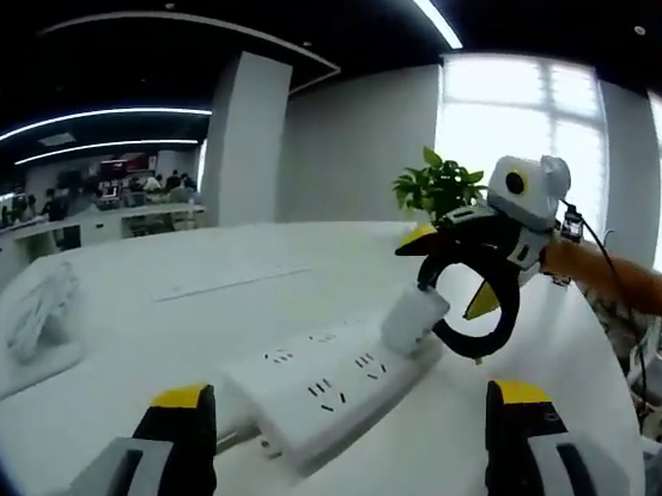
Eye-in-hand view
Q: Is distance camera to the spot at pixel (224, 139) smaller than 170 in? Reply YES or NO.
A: YES
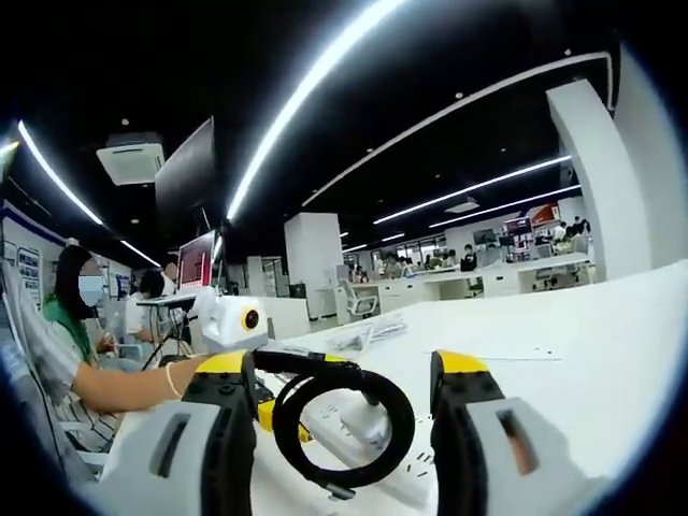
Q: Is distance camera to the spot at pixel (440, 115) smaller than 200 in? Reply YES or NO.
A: YES
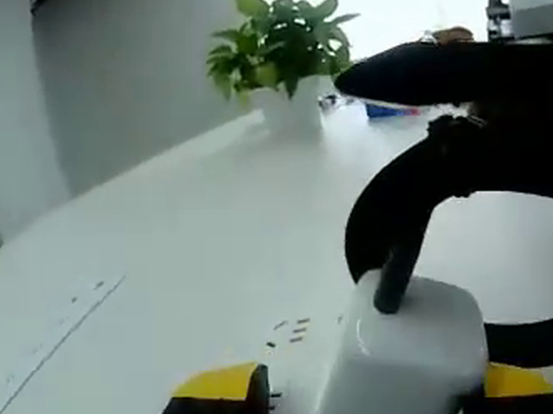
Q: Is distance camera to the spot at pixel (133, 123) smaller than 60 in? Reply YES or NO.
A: NO
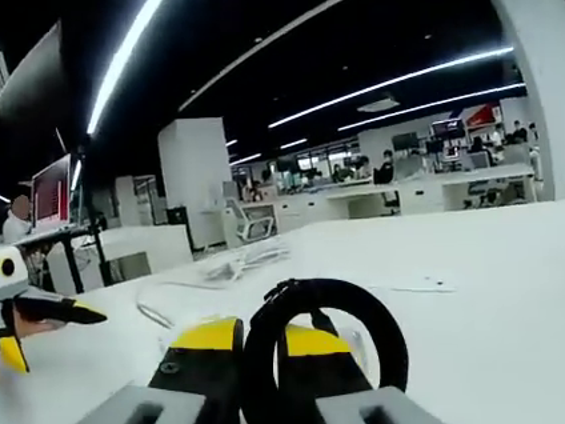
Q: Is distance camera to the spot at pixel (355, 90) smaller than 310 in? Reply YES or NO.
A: YES
